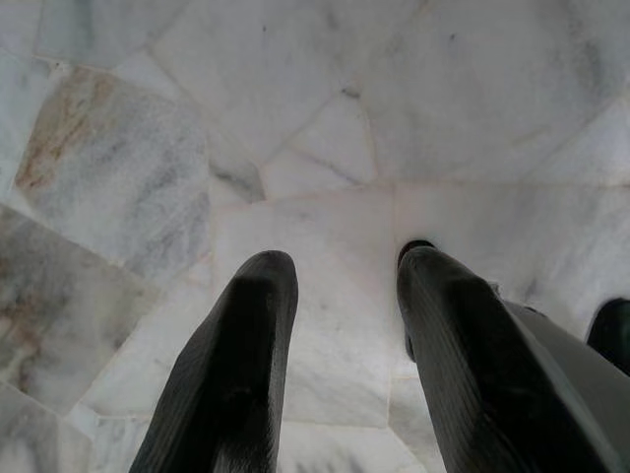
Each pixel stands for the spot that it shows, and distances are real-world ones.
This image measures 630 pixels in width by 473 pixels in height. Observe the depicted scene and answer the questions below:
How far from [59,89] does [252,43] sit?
0.400 m

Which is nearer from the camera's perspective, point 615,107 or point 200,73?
point 615,107

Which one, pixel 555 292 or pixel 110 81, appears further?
pixel 110 81

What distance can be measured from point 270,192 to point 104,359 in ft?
1.507

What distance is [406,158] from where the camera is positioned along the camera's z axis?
65.8 centimetres

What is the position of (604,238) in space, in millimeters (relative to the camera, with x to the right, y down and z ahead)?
(443, 5, 612)

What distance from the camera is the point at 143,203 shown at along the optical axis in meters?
0.745

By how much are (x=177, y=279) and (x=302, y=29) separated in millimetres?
496

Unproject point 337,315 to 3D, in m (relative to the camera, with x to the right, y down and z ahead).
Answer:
(0.033, 0.136, 0.682)

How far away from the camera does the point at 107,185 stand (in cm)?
75.9

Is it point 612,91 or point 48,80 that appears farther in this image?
point 48,80

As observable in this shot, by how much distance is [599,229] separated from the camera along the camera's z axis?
61.3 centimetres

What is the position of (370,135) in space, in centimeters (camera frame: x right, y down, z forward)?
(8.8, -16.7, 66.7)

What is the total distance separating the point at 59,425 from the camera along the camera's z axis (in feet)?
2.610

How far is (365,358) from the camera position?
26.62 inches

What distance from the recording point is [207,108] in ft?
2.356

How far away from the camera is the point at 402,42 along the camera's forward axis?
661 millimetres

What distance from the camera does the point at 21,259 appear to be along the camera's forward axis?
79.9cm

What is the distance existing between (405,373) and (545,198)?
36.1cm

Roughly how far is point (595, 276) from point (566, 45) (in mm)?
363

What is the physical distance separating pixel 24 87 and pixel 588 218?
3.459 ft
